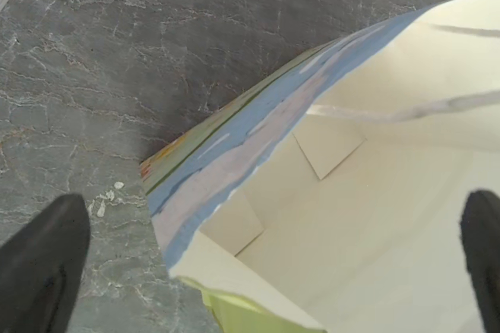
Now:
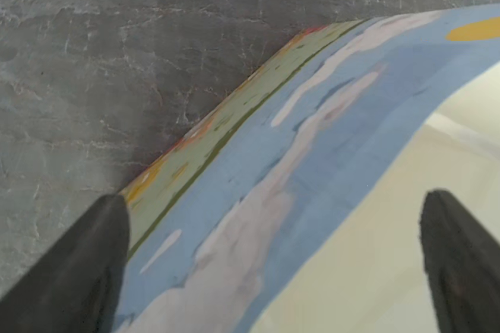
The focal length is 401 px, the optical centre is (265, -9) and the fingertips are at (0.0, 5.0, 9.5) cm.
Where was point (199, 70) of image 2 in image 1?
[222, 68]
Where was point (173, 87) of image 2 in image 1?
[199, 79]
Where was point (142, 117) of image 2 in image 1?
[169, 101]
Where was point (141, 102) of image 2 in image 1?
[171, 87]
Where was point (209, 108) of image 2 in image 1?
[227, 101]
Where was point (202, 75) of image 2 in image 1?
[224, 72]
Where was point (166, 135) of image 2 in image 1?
[188, 119]
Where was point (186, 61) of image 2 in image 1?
[212, 58]
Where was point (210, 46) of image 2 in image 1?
[233, 49]
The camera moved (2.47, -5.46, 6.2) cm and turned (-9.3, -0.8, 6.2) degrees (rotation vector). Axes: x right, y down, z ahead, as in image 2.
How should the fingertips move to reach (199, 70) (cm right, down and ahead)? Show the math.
In image 1: (222, 68)
Lens distortion: small
With the camera's turn undone = (222, 68) rotated by (9.3, 0.8, -6.2) degrees = (233, 6)
Disparity in y = 6 - 70 = -64 px
Pixels from centre = 6 - (-9) = 15 px
Depth = (focal length × move down - pixels from centre × move ahead) / disparity = (401 × (-5.46) - 15 × 6.2) / (-64) = (-2189.46 - 93) / (-64) = -2282.46 / (-64) = 35.7 cm
Right of the camera ≈ -5.8 cm
Down from the camera ≈ 6.6 cm
Offset = (right, down, depth) - fingertips = (-5.8, 6.6, 35.7) - (0.0, 5.0, 9.5) = (-5.8, 1.6, 26.2) cm
Between the fingers? no
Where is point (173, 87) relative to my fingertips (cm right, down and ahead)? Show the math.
In image 1: (199, 79)
Lens distortion: small
With the camera's turn undone = (199, 79) rotated by (9.3, 0.8, -6.2) degrees = (212, 19)
Disparity in y = 19 - 87 = -68 px
Pixels from centre = 19 - (-9) = 28 px
Depth = (focal length × move down - pixels from centre × move ahead) / disparity = (401 × (-5.46) - 28 × 6.2) / (-68) = (-2189.46 - 173.6) / (-68) = -2363.06 / (-68) = 34.8 cm
Right of the camera ≈ -7.9 cm
Down from the camera ≈ 7.8 cm
Offset = (right, down, depth) - fingertips = (-7.9, 7.8, 34.8) - (0.0, 5.0, 9.5) = (-7.9, 2.8, 25.3) cm
Between the fingers? no
